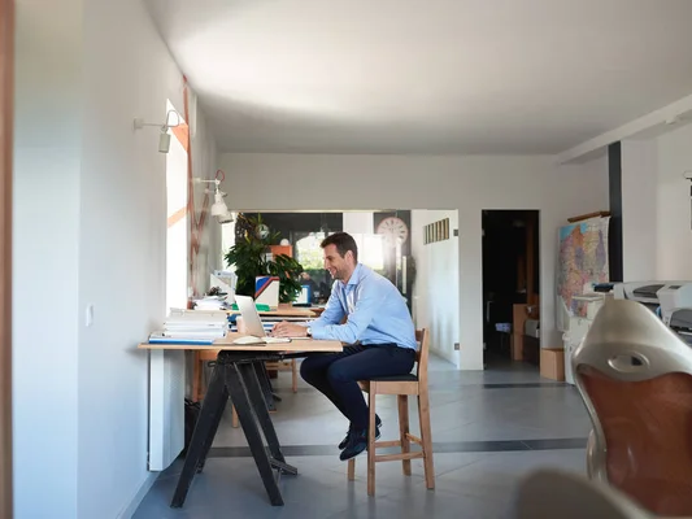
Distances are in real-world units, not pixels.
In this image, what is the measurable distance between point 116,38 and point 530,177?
596 centimetres

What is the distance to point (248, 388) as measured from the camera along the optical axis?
10.6 feet

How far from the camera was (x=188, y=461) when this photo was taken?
2.96 meters

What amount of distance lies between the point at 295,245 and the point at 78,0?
726 cm

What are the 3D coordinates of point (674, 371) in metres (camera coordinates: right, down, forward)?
(0.81, 0.28, 1.51)

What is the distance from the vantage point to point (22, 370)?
7.03ft

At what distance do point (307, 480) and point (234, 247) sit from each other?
3.41 meters

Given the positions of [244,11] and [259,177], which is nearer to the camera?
[244,11]

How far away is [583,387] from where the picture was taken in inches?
71.0

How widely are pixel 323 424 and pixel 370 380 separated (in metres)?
1.66

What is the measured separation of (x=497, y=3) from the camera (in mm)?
3354

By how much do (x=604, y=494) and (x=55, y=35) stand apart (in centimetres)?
234

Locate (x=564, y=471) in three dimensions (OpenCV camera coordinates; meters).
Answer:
(0.19, 0.18, 0.52)

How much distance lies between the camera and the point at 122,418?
2.80 m

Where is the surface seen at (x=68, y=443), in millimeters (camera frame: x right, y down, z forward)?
(-1008, 666, 2163)

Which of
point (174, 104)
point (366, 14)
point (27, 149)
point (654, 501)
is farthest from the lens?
point (174, 104)

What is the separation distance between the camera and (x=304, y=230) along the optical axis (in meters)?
9.39

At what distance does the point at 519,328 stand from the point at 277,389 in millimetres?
4009

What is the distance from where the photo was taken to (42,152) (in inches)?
85.0

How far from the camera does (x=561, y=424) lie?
470 cm

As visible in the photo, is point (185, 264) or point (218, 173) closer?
point (185, 264)

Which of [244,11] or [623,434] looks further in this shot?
[244,11]

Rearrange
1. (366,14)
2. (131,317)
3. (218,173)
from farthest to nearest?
(218,173) > (366,14) > (131,317)
